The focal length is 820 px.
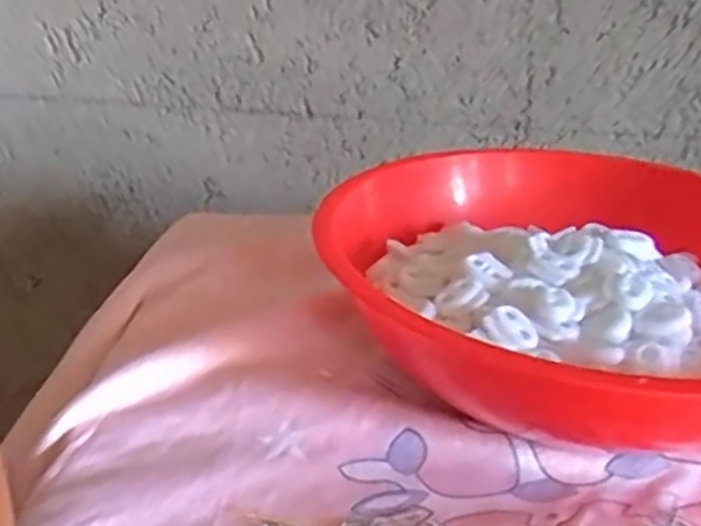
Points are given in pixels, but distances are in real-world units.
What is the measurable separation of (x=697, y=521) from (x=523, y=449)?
0.236 ft

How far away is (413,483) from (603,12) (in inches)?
19.56

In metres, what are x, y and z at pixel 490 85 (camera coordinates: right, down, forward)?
(0.120, -0.153, 0.737)

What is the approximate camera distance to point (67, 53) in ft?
2.352

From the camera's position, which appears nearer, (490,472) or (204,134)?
(490,472)

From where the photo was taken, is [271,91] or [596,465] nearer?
[596,465]

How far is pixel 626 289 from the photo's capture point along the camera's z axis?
341 mm

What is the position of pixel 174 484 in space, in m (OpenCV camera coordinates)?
(-0.072, 0.090, 0.327)

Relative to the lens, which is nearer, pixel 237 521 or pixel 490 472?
pixel 237 521

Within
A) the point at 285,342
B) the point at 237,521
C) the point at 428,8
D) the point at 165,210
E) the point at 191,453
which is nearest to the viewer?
the point at 237,521

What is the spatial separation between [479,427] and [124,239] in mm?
519

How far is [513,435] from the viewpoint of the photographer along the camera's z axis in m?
0.354

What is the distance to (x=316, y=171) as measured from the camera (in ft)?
2.494

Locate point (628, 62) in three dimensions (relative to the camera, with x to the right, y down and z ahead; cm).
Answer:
(23.1, -16.7, 71.9)

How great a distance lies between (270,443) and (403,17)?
1.494ft

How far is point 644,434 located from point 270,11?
499mm

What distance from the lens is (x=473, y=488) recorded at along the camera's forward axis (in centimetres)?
34.2

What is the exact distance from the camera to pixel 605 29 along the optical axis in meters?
0.711

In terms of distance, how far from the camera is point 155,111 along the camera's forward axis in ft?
2.437

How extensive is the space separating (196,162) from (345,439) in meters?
0.462

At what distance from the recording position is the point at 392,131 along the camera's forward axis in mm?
748

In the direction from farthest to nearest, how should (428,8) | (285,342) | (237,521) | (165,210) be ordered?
1. (165,210)
2. (428,8)
3. (285,342)
4. (237,521)

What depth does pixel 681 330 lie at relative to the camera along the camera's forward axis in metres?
0.330
